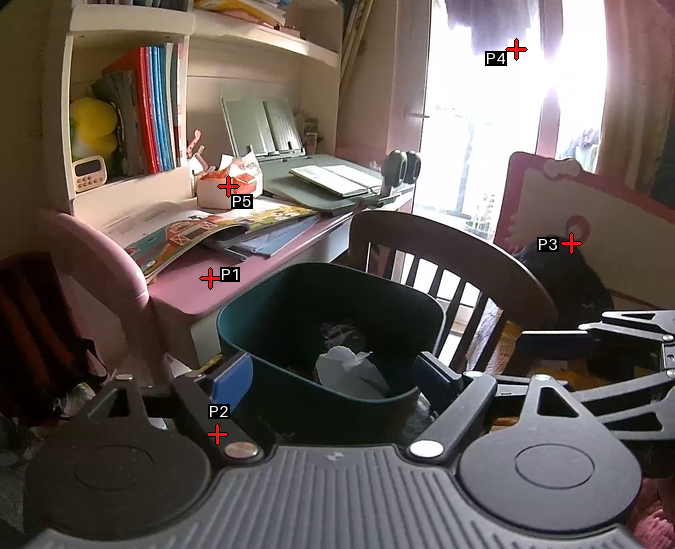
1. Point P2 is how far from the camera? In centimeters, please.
6.4 cm.
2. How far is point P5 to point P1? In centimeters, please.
23.9 cm.
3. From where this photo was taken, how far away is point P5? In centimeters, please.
54.8 cm.
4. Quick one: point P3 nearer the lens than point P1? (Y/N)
N.
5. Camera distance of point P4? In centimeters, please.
110.7 cm.
